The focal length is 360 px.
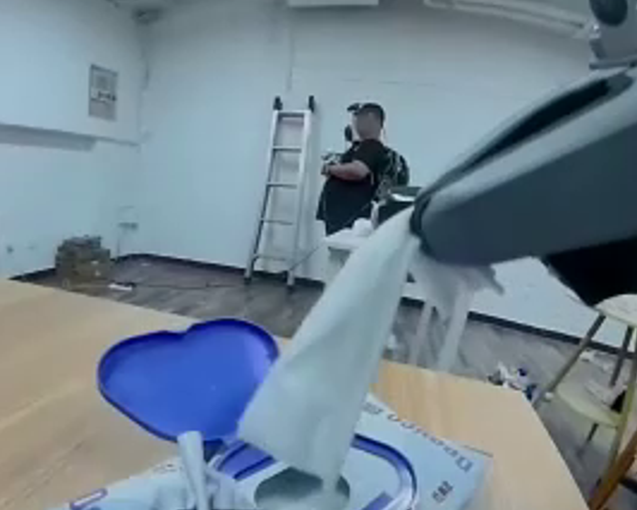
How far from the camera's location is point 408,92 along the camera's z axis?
352.6 centimetres

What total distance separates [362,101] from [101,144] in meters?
2.713

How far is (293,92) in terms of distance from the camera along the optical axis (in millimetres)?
3689

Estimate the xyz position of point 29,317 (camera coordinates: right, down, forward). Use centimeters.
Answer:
(-31.9, 5.9, 31.4)

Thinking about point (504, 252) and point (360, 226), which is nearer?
point (504, 252)

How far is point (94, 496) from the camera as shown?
0.335 ft

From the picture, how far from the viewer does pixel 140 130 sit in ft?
13.030

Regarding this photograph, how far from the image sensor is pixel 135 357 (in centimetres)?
16.4

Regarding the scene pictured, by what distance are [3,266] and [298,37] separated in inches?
142.66

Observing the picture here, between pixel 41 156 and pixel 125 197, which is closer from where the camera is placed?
pixel 41 156

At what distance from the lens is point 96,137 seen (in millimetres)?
3339

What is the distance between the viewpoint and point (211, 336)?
20.4cm

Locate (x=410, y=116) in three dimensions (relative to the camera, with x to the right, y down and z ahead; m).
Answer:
(0.893, -1.307, 3.541)

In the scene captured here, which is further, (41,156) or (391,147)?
(391,147)

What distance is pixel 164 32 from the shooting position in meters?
3.815

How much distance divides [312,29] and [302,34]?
0.350 feet

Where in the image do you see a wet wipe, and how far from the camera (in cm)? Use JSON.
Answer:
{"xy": [331, 353], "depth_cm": 11.4}

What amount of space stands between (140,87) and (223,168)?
5.000ft
